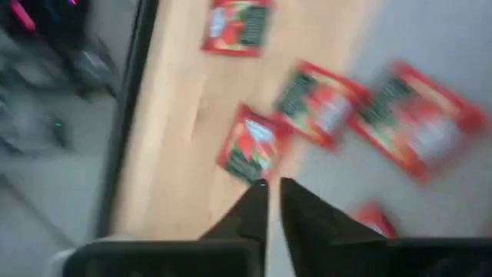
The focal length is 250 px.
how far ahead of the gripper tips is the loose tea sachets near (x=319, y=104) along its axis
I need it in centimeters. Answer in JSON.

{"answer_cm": 12.5}

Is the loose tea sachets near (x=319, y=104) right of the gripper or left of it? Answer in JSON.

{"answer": "right"}

